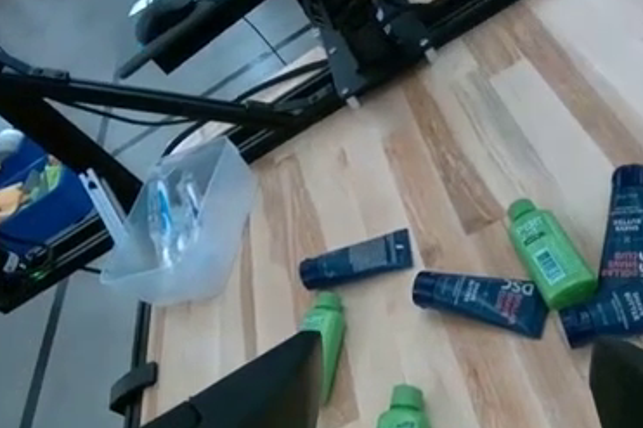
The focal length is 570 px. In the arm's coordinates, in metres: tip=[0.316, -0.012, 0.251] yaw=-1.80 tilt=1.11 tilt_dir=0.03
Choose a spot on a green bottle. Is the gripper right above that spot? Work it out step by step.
Green bottle: pixel (564, 276)
Going straight down, the gripper lands: below the picture
Error right in the picture ≈ -0.007 m
Error up in the picture ≈ 0.184 m
Picture right, in the arm's axes = (cos(yaw), sin(yaw)) = (cos(-1.80), sin(-1.80)) = (-0.227, -0.974)
Picture up, in the arm's axes = (-sin(yaw), cos(yaw)) = (0.974, -0.227)
Move = error right × picture right + error up × picture up = -0.007 × (-0.227, -0.974) + 0.184 × (0.974, -0.227) = (0.181, -0.035) m
Target = tip + move = (0.316, -0.012) + (0.181, -0.035) = (0.497, -0.047) m
Distance to move = √(0.181² + (-0.035)²) = 0.184 m
Lined up (within 0.02 m)? 0.184 ≥ 0.02, so no
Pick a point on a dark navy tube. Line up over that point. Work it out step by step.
Dark navy tube: pixel (501, 302)
Going straight down, the gripper lands: below the picture
Error right in the picture ≈ -0.056 m
Error up in the picture ≈ 0.184 m
Picture right, in the arm's axes = (cos(yaw), sin(yaw)) = (cos(-1.80), sin(-1.80)) = (-0.227, -0.974)
Picture up, in the arm's axes = (-sin(yaw), cos(yaw)) = (0.974, -0.227)
Move = error right × picture right + error up × picture up = -0.056 × (-0.227, -0.974) + 0.184 × (0.974, -0.227) = (0.192, 0.013) m
Target = tip + move = (0.316, -0.012) + (0.192, 0.013) = (0.508, 0.001) m
Distance to move = √(0.192² + 0.013²) = 0.192 m
Lined up already (within 0.02 m)? 0.192 ≥ 0.02, so no
